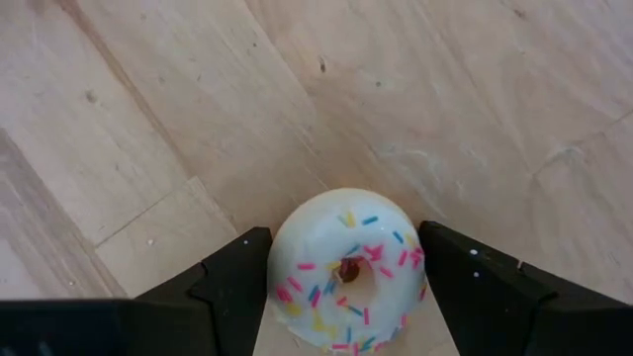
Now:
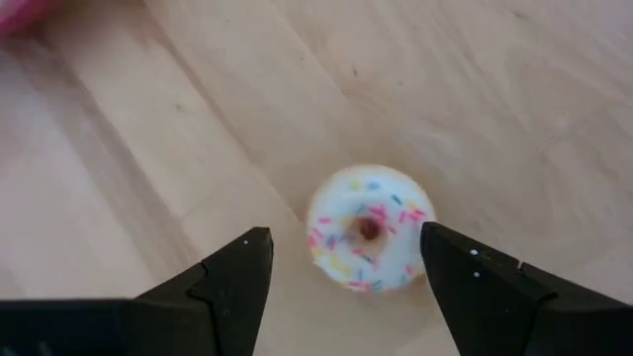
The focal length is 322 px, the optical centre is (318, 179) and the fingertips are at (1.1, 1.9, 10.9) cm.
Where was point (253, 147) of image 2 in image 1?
[191, 154]
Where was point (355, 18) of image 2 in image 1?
out of view
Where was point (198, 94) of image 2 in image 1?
[115, 78]
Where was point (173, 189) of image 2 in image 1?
[83, 204]
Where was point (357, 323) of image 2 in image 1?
out of view
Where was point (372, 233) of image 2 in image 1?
[353, 272]
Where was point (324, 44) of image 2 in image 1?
[285, 30]
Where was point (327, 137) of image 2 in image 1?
[286, 147]
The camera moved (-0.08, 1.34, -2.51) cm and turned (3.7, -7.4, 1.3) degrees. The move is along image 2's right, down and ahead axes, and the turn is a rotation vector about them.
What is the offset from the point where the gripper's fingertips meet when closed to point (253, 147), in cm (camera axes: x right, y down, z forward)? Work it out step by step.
In image 1: (191, 154)
Lens distortion: small
With the camera's turn undone = (191, 154) rotated by (-3.7, 7.4, -1.3) degrees = (237, 178)
Shift in y = 178 - 147 = 31 px
Pixels from centre = 178 - 179 = -1 px
Depth = (focal length * move down - pixels from centre * move ahead) / shift = (322 * 1.34 - (-1) * (-2.51)) / 31 = (431.48 - 2.51) / 31 = 428.97 / 31 = 13.8 cm
Right of the camera = (x - centre x) * depth / focal length = (253 - 318) * 13.8 / 322 = -2.8 cm
Down from the camera = (y - centre y) * depth / focal length = (147 - 179) * 13.8 / 322 = -1.4 cm
Offset = (right, down, depth) - fingertips = (-2.8, -1.4, 13.8) - (1.1, 1.9, 10.9) = (-3.9, -3.3, 2.9) cm
Is that point where the fingertips would close? no
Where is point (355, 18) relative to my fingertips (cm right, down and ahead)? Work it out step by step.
In image 1: out of view, so can't triangulate
Depth ≈ 12.4 cm
Right of the camera = (x - centre x) * depth / focal length = (355 - 318) * 12.4 / 322 = 1.4 cm
Down from the camera = (y - centre y) * depth / focal length = (18 - 179) * 12.4 / 322 = -6.2 cm
Offset = (right, down, depth) - fingertips = (1.4, -6.2, 12.4) - (1.1, 1.9, 10.9) = (0.3, -8.1, 1.5) cm
Is that point where the fingertips would close? no
